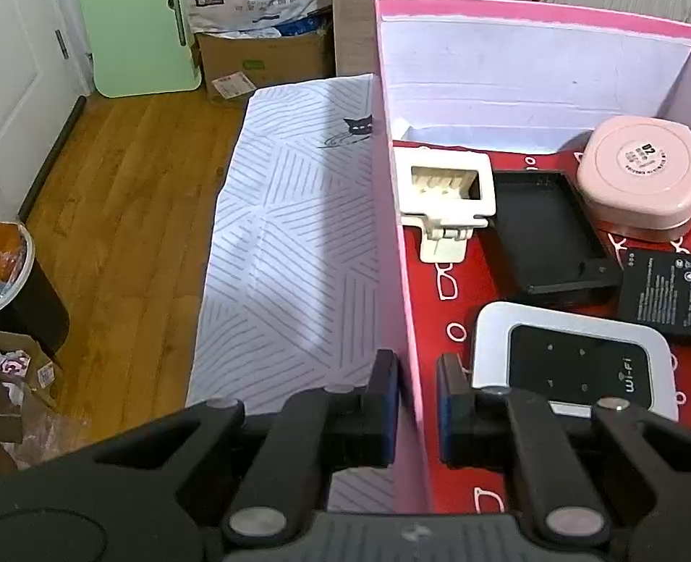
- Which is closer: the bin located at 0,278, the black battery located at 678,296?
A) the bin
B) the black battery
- B) the black battery
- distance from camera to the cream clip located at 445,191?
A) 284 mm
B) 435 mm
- A) 284 mm
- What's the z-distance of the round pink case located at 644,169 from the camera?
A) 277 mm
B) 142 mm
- A) 277 mm
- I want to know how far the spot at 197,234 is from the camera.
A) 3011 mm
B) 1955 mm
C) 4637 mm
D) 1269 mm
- D) 1269 mm
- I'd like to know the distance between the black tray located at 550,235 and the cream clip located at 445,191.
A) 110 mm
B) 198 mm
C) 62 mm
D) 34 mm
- C) 62 mm
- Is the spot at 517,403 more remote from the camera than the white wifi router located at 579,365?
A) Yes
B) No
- B) No
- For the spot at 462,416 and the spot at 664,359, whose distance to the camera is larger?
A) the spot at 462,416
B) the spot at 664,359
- B) the spot at 664,359
